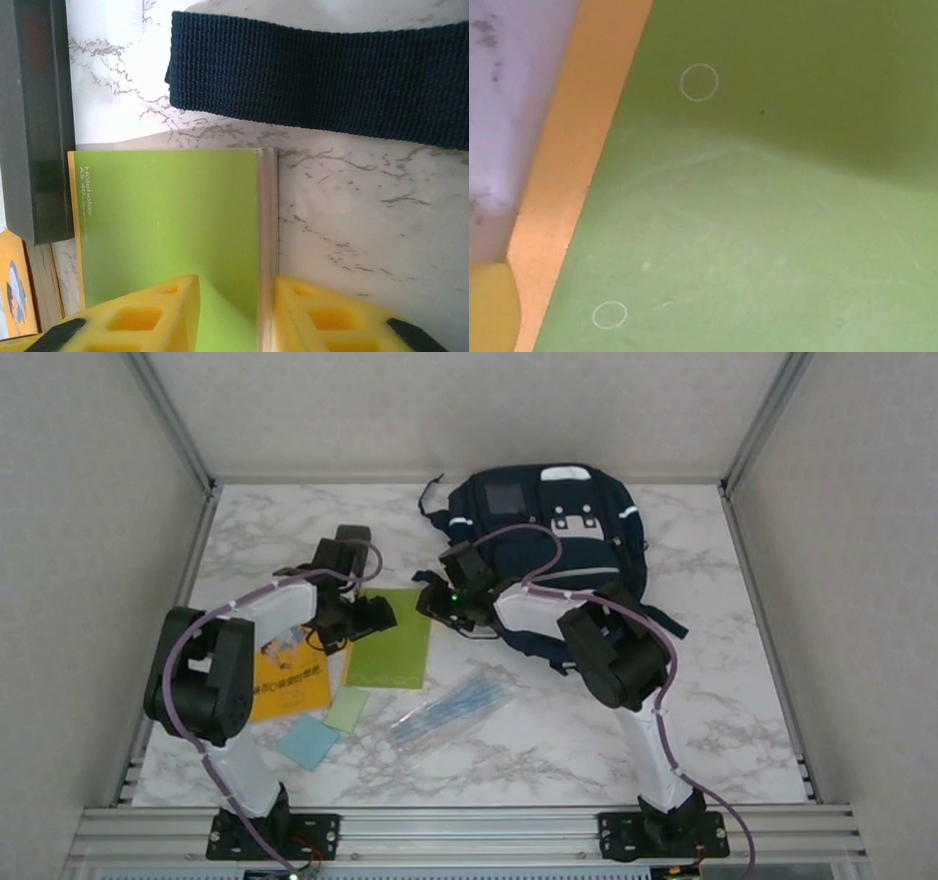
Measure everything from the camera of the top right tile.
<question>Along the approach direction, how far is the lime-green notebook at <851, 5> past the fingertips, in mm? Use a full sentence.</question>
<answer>For the fingertips to be even with the lime-green notebook at <851, 5>, the arm must advance 25 mm.</answer>
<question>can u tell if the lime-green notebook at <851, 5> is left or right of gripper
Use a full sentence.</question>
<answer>With the gripper as reference, the lime-green notebook at <851, 5> sits to the right.</answer>
